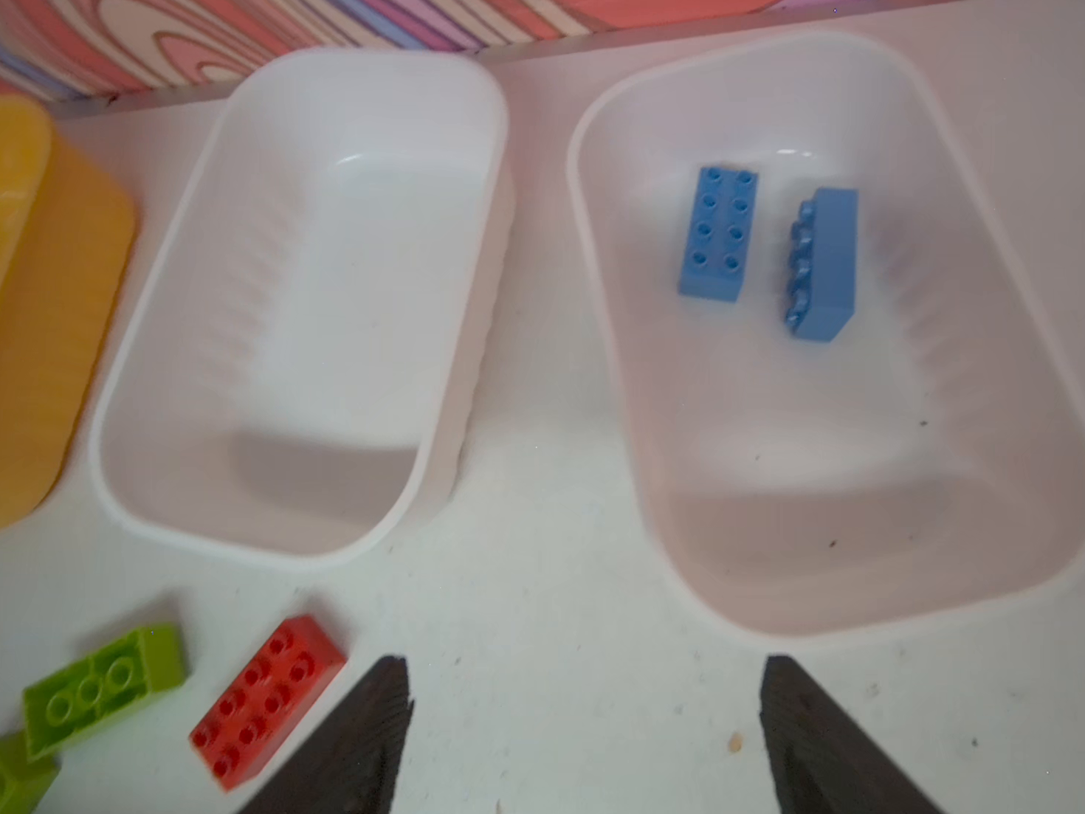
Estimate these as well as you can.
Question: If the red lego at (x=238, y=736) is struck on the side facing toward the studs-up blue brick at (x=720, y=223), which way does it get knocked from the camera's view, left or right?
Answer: left

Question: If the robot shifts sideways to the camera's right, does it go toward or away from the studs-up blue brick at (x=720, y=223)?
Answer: toward

